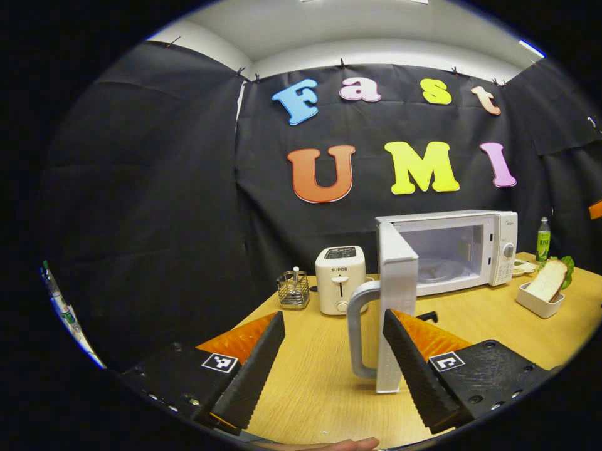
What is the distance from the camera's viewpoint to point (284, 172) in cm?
87.5

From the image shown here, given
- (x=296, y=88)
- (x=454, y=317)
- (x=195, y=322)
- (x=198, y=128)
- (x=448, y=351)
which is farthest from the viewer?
(x=296, y=88)

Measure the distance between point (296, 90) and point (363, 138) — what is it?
0.505 metres

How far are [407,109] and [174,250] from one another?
122.9cm

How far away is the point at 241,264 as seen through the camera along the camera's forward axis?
85.8 centimetres

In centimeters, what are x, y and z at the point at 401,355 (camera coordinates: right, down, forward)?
(5.5, 9.0, 8.5)

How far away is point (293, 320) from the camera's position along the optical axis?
423mm

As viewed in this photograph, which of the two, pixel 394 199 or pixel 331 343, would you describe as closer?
pixel 331 343

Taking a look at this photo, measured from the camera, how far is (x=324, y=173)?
0.841m

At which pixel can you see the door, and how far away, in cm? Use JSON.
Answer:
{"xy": [397, 280], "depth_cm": 12.9}

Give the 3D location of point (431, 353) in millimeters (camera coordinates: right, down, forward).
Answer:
(62, 75, 65)

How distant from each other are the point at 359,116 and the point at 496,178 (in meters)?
0.760

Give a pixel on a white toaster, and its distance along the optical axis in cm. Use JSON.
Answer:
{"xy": [340, 278], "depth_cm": 41.0}

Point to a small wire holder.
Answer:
(293, 289)

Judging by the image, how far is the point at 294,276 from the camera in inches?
19.87

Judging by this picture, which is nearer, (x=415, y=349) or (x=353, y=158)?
(x=415, y=349)

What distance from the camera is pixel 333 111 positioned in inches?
32.52

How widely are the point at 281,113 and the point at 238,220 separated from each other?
0.646 m

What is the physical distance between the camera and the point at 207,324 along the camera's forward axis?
0.661 meters

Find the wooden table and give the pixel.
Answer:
(503, 338)

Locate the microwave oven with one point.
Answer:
(453, 250)

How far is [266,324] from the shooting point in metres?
0.122
